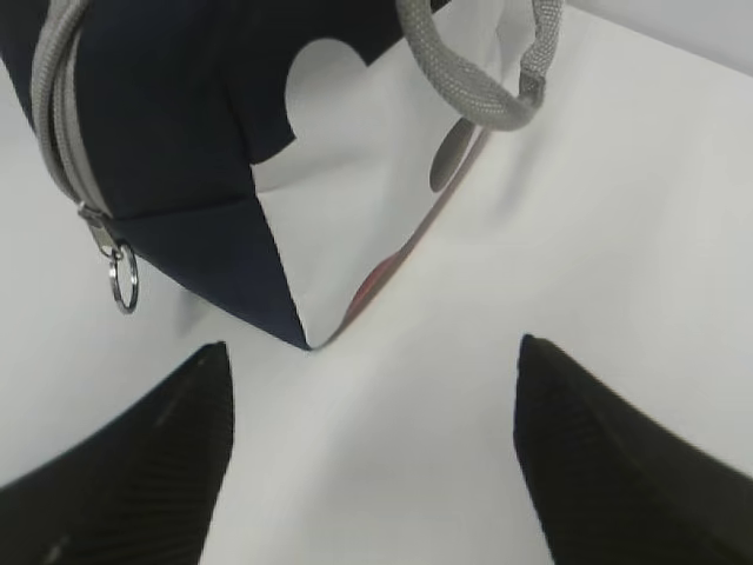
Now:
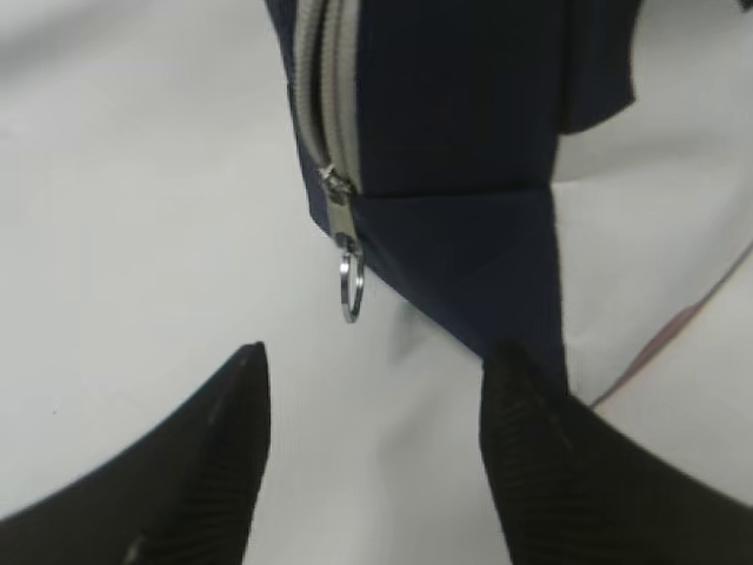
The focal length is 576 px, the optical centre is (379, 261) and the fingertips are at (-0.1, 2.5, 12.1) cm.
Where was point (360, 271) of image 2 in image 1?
[133, 271]
